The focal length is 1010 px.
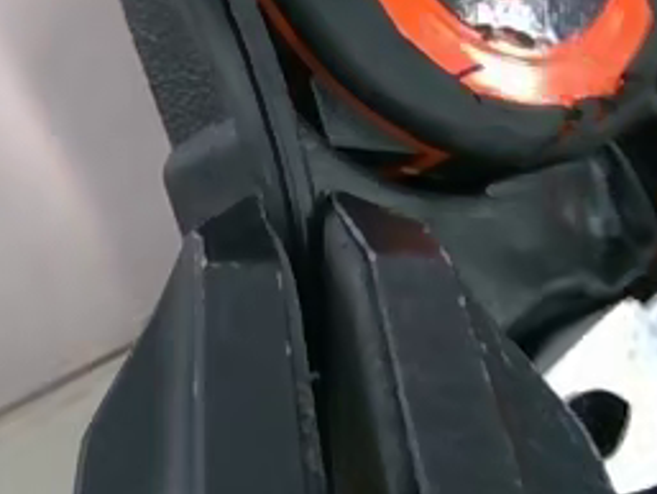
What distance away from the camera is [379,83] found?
0.324 feet

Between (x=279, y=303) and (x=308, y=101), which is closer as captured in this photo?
(x=279, y=303)

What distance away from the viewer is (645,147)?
12.9 centimetres

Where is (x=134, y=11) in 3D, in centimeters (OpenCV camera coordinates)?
(-2.1, -2.6, 10.8)

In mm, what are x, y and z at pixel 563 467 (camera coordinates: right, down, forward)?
(15, 14, 69)

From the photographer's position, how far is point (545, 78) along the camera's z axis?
109mm

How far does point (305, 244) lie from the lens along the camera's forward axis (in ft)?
0.301

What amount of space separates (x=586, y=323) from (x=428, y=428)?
0.056 m

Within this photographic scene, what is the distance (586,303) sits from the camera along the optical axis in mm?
122

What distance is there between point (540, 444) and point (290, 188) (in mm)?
34

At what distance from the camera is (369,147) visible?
0.104 meters

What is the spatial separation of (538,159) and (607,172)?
0.014 m

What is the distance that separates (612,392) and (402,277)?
5.3cm

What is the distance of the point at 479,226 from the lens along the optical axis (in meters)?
0.115

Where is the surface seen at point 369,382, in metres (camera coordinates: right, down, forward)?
(0.003, 0.010, 0.074)

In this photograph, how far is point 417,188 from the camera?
4.37 inches

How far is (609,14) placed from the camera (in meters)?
0.115

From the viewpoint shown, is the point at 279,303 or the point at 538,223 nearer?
the point at 279,303

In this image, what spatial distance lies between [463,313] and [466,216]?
0.038 metres

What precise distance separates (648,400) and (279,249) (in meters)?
0.061
